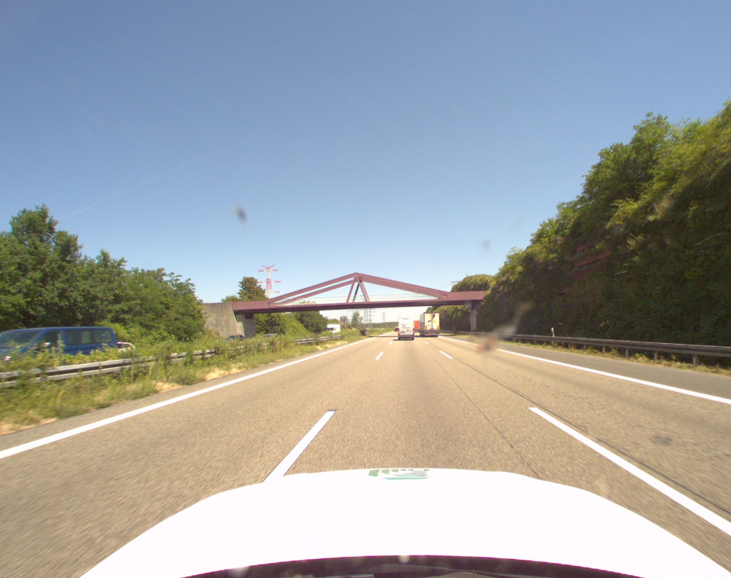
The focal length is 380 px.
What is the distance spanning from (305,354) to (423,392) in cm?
1619

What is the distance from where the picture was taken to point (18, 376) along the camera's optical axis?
7967mm

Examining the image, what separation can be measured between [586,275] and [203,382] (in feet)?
87.1

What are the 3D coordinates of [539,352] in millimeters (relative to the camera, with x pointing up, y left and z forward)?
(-3463, -9548, 19759)

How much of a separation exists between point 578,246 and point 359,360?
21571 millimetres

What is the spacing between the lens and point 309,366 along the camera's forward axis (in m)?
16.0

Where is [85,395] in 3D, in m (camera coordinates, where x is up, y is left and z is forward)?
(-2.40, 6.21, 8.82)

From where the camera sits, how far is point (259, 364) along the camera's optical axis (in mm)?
16686

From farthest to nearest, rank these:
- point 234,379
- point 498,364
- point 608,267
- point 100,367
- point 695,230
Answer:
point 608,267
point 695,230
point 498,364
point 234,379
point 100,367

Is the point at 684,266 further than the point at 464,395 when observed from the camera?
Yes

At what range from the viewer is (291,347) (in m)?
25.0

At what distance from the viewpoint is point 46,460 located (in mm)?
4741

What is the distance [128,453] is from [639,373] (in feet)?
41.6

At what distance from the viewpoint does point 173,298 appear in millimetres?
53505

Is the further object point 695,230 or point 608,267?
point 608,267

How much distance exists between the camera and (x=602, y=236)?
25330 mm

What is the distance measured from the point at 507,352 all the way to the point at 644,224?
1043cm

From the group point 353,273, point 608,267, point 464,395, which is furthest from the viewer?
point 353,273

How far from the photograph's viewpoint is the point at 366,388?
954 cm

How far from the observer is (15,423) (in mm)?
6640

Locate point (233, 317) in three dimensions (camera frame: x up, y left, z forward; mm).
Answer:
(-5314, 23196, 69777)

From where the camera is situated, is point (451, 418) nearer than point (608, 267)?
Yes

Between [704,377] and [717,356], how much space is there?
499cm
